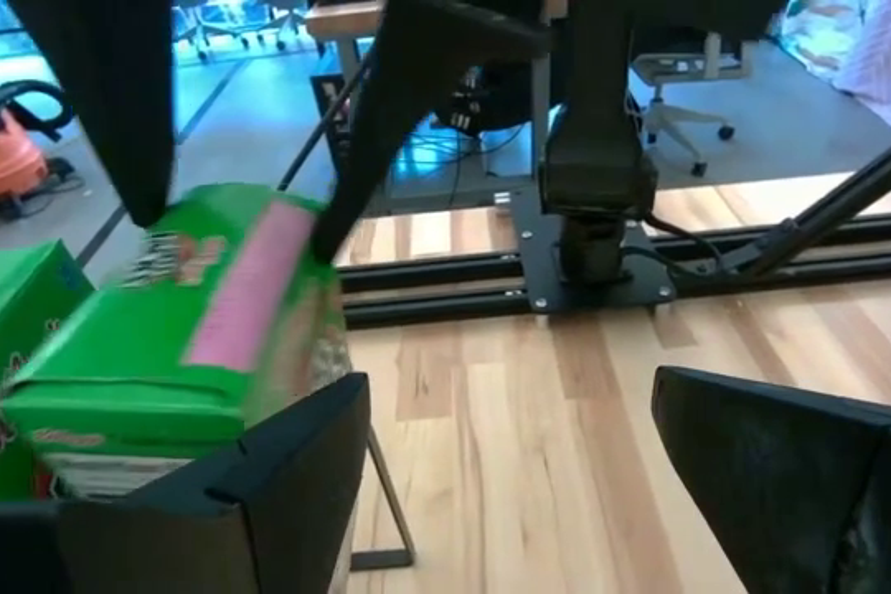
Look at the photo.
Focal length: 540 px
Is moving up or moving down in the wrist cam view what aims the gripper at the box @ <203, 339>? Up in the wrist-cam view.
